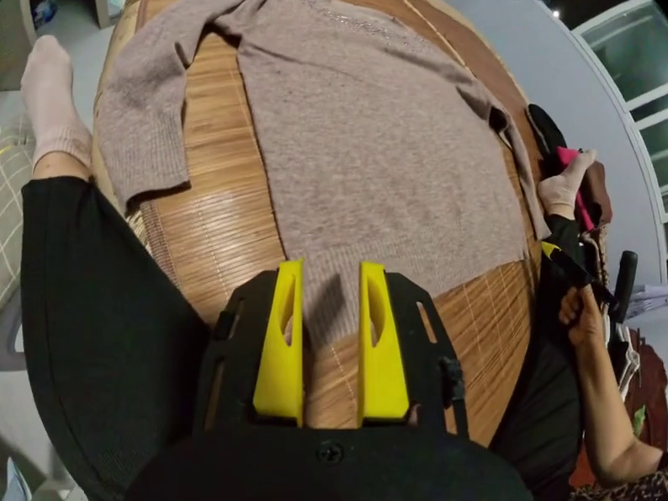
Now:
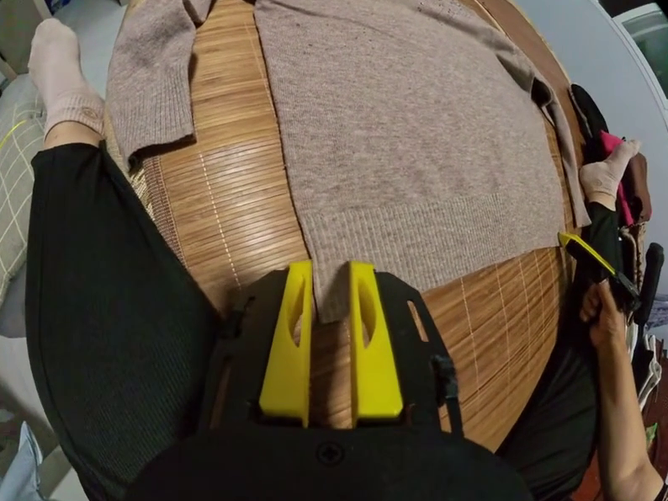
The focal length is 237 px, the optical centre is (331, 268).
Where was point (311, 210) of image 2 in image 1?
[298, 250]
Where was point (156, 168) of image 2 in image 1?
[154, 212]
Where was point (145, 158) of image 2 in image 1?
[142, 202]
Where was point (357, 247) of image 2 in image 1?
[339, 280]
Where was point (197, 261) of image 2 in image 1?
[197, 300]
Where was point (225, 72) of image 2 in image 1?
[214, 119]
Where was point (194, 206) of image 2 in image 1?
[192, 249]
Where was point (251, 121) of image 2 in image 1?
[239, 168]
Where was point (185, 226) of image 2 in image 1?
[184, 267]
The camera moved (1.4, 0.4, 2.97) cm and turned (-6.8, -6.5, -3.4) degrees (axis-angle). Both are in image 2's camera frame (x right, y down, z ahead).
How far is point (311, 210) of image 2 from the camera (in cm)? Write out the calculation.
In image 1: (298, 250)
Lens distortion: small
Corrected for the turn = (298, 250) rotated by (6.8, 6.5, 3.4) degrees = (327, 220)
Shift in x = 327 - 311 = 16 px
Pixels from centre = 327 - 331 = -4 px
Depth = (focal length * move right - pixels from centre * move ahead) / shift = (237 * 1.4 - (-4) * 2.97) / 16 = (331.8 - (-11.88)) / 16 = 343.68 / 16 = 21.5 cm
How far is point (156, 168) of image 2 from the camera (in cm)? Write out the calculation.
In image 1: (154, 212)
Lens distortion: too large to triangulate
Depth by eye ≈ 18.3 cm
